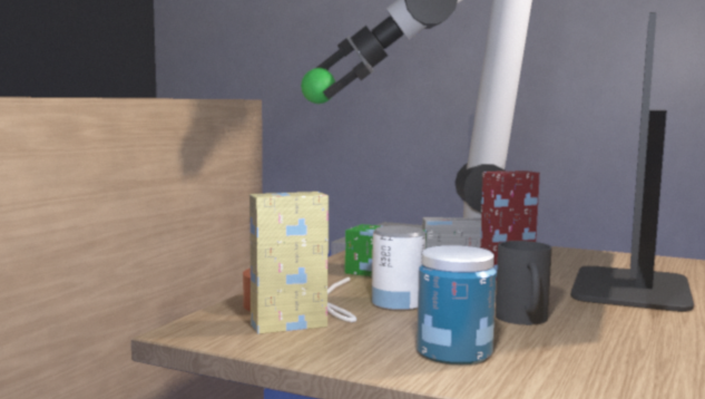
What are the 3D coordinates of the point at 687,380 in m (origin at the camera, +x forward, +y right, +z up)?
(0.780, 0.356, -0.192)

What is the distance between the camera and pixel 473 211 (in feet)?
4.618

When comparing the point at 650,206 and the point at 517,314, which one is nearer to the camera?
the point at 517,314

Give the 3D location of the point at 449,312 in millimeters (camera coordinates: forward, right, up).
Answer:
(804, 106, -124)

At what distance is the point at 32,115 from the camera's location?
1.158 metres

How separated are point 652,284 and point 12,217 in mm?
989

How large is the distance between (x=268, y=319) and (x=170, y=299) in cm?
64.3

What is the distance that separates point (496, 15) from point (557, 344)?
70.5 centimetres

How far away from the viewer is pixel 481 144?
1391 mm

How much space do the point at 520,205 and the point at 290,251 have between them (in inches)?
18.12

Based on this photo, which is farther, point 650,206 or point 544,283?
point 650,206

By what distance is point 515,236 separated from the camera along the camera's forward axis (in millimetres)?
1210

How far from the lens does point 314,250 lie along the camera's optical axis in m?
0.927

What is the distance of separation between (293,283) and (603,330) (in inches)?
15.91

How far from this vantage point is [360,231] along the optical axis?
1221mm

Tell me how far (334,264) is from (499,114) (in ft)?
1.368

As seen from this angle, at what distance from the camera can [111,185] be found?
132.6 centimetres

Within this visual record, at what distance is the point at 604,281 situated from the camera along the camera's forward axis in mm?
1169

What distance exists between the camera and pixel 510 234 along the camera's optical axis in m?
1.205

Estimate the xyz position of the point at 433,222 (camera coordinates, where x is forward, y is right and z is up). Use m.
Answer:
(1.252, 0.138, -0.039)
